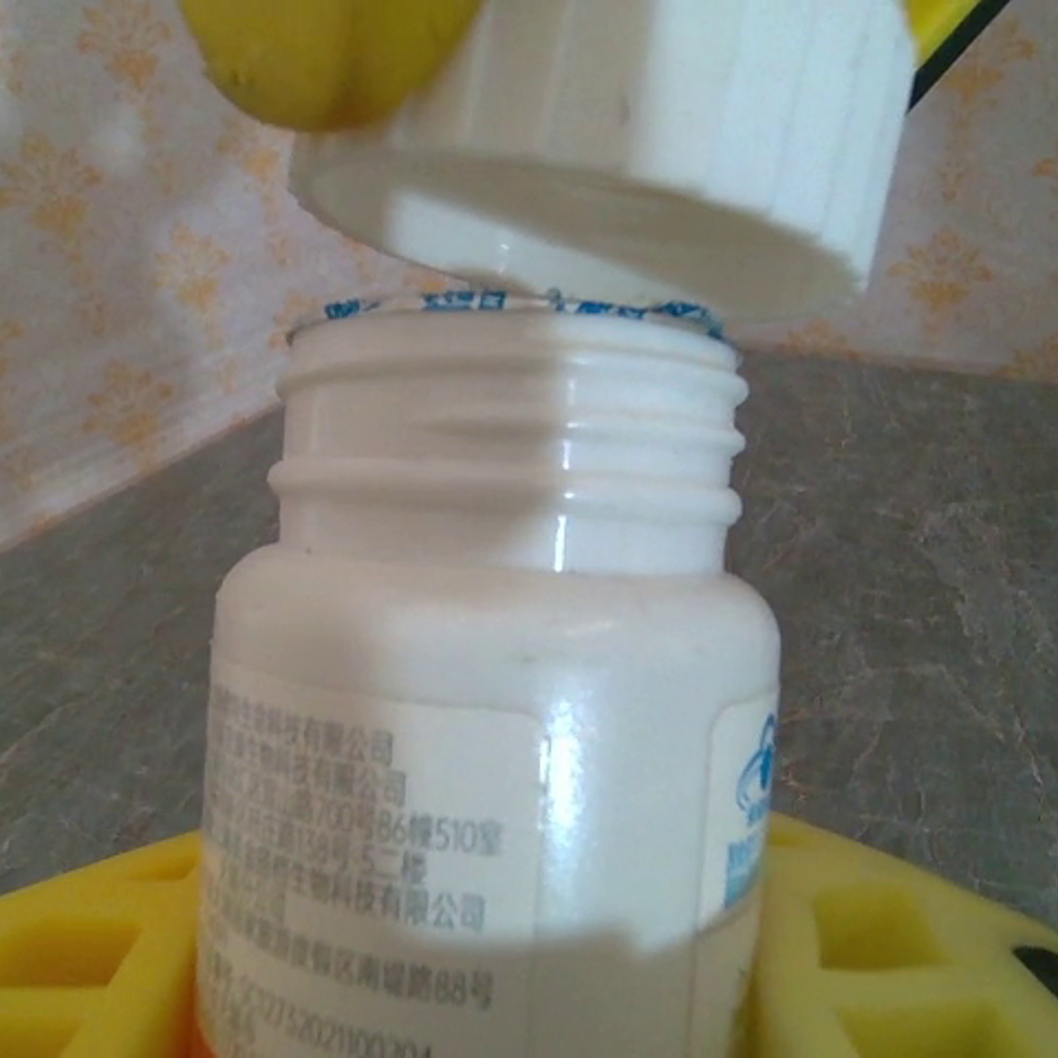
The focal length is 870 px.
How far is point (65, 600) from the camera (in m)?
0.400
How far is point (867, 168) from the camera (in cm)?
5.3
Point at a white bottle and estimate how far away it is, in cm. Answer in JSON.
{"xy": [505, 583], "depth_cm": 5.5}
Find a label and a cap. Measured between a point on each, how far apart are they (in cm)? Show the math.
Label: at (364, 862), depth ≈ 5.4 cm
Cap: at (605, 133), depth ≈ 4.5 cm
Offset across the image ≈ 4.3 cm
Depth offset = 5.4 − 4.5 = 0.9 cm
Straight-line distance = √(offset across the image² + depth offset²) = √(4.3² + 0.9²) = 4.4 cm
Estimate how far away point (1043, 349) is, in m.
0.531
